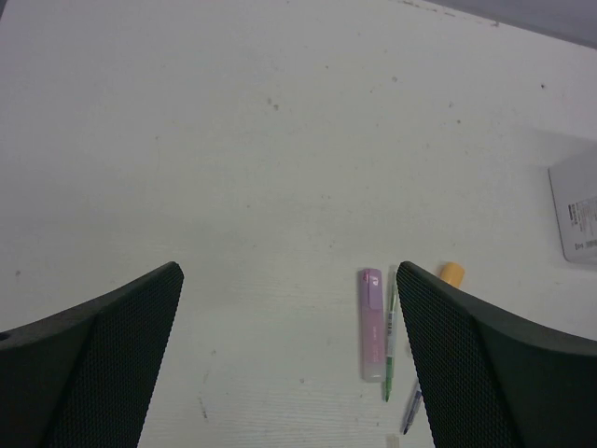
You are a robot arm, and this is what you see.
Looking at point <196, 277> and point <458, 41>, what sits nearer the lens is point <196, 277>.
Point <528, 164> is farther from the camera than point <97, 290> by 18.0 cm.
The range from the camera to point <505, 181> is 50.0 cm.
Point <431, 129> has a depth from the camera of 49.2 cm.
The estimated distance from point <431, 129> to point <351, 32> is 17.6 cm.
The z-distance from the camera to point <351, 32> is 50.4 cm.
